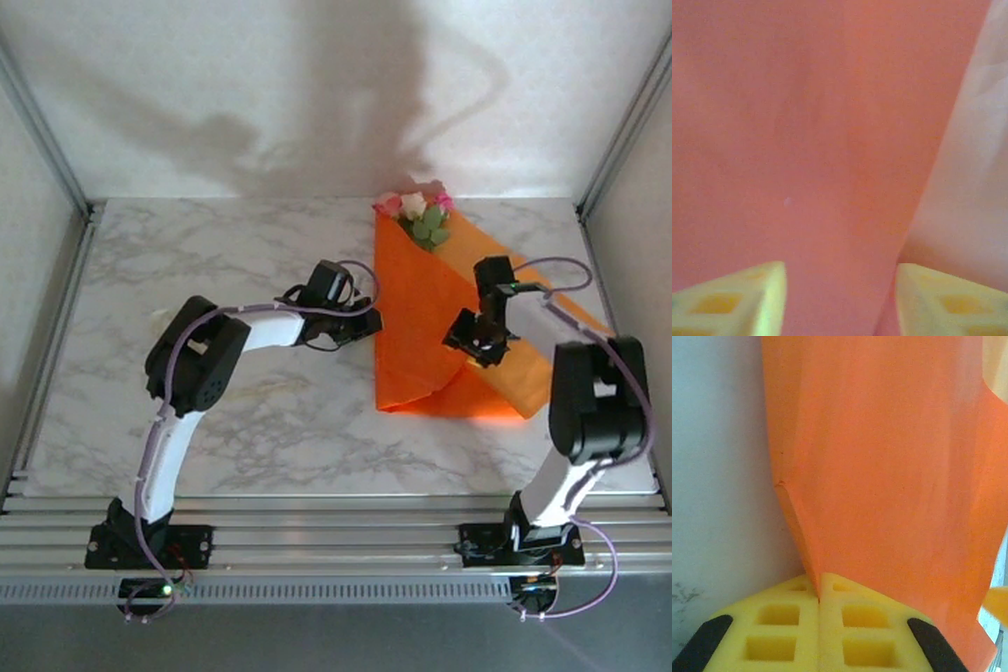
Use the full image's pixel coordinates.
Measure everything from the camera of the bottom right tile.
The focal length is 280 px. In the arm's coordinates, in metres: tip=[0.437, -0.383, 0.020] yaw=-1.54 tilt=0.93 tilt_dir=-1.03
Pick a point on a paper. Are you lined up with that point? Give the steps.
Paper: at (888, 462)
Spot straight below the gripper: (815, 586)
Gap right in the image ≈ 0.046 m
Gap up in the image ≈ 0.045 m
Image right, in the arm's axes = (cos(yaw), sin(yaw)) = (cos(-1.54), sin(-1.54)) = (0.031, -1.000)
Image up, in the arm's axes = (-sin(yaw), cos(yaw)) = (1.000, 0.031)
Move = gap right × image right + gap up × image up = 0.046 × (0.031, -1.000) + 0.045 × (1.000, 0.031) = (0.046, -0.045) m
Target = tip + move = (0.437, -0.383) + (0.046, -0.045) = (0.483, -0.428) m
Length of the move = √(0.046² + (-0.045)²) = 0.064 m
Lined up (within 0.02 m)? 0.064 ≥ 0.02, so no
